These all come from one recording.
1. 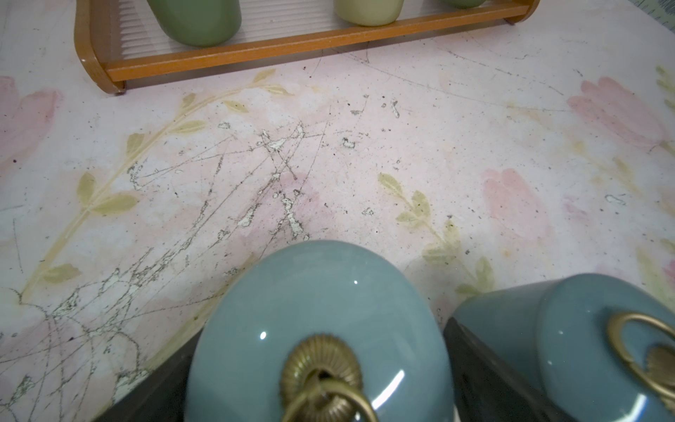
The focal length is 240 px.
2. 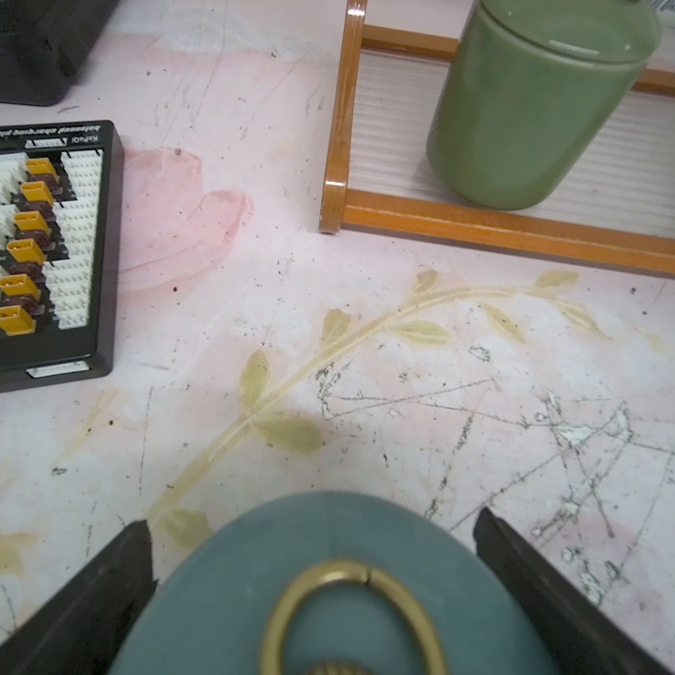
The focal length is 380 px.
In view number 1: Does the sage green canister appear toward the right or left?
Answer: left
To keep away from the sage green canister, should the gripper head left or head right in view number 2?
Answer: left
